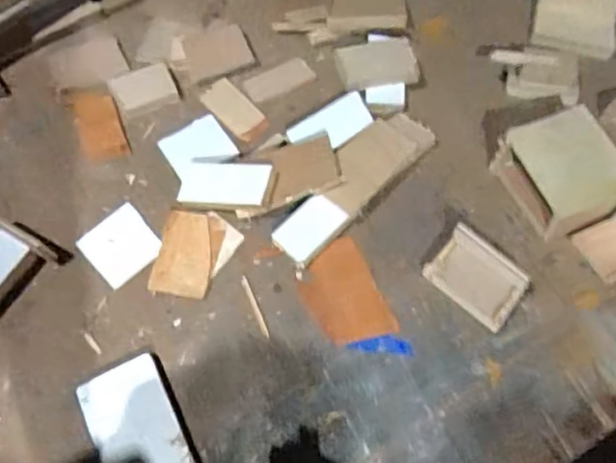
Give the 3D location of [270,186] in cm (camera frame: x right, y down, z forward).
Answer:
(-3.8, -4.6, 59.7)

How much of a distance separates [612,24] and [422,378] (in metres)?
0.478

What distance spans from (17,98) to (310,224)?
392 millimetres

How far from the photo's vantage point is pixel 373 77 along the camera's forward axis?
658 millimetres

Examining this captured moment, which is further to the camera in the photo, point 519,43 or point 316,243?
point 519,43

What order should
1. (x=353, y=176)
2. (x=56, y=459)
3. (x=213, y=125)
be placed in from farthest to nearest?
(x=213, y=125), (x=353, y=176), (x=56, y=459)

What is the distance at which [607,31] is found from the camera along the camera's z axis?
0.685 meters

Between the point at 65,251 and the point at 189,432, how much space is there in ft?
0.775

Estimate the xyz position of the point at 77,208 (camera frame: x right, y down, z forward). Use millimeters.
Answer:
(-253, -25, 640)

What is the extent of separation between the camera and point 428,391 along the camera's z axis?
1.802 ft

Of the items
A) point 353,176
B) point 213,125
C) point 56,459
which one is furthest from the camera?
point 213,125

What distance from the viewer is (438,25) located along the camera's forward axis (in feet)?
2.329

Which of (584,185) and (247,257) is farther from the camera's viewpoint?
(247,257)

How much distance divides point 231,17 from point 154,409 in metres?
0.474

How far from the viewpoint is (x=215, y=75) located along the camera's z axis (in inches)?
27.48

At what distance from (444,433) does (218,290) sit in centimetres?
25.7

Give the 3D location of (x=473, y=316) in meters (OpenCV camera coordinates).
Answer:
(0.162, 0.083, 0.573)

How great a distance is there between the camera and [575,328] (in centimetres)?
56.9

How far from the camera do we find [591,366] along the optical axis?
1.816 ft

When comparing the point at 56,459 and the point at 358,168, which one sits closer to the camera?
the point at 56,459

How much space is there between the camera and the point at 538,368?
0.554 metres

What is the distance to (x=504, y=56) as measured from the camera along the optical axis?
2.096 ft

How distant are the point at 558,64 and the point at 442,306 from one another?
29.8 cm
